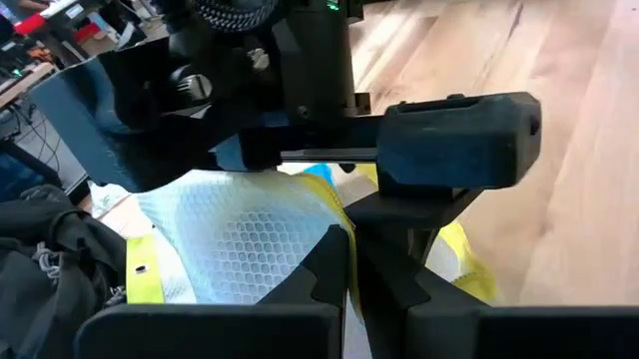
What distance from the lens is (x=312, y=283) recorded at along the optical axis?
64 mm

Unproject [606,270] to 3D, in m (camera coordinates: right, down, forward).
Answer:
(0.164, 0.051, 0.184)

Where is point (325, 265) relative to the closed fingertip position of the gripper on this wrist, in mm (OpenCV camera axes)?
(-9, 0, -37)

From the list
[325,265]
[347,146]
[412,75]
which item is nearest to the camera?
[325,265]

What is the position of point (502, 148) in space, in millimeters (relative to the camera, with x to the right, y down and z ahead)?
(40, -8, 71)

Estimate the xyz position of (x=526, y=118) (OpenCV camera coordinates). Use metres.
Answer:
(0.054, -0.017, 0.084)

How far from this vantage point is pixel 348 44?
0.444 feet

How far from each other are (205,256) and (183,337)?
0.11 metres

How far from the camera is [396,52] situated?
0.43 m

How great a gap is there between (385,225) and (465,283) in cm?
12.2

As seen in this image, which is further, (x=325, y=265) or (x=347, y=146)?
(x=347, y=146)

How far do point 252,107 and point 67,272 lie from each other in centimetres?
27.9

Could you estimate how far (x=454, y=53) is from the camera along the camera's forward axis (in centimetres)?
37.6

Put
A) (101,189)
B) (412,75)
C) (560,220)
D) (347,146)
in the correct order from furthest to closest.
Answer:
(101,189), (412,75), (560,220), (347,146)

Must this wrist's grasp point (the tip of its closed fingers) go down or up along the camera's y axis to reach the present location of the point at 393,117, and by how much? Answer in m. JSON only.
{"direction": "up", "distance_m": 0.036}

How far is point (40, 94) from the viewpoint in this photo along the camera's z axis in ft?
0.29

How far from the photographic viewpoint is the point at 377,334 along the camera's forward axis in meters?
0.08

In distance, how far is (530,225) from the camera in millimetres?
216

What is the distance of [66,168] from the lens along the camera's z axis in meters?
2.87

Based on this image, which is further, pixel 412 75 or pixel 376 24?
pixel 376 24

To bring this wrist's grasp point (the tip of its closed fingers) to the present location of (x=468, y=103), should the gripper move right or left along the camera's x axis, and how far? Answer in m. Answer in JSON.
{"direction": "right", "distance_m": 0.025}

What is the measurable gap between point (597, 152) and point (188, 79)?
0.903 ft

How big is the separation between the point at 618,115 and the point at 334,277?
0.29 metres

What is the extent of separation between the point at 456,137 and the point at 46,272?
408mm

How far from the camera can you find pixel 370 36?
489 mm

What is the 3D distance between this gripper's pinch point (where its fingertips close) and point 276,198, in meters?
0.04

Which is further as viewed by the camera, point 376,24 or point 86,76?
point 376,24
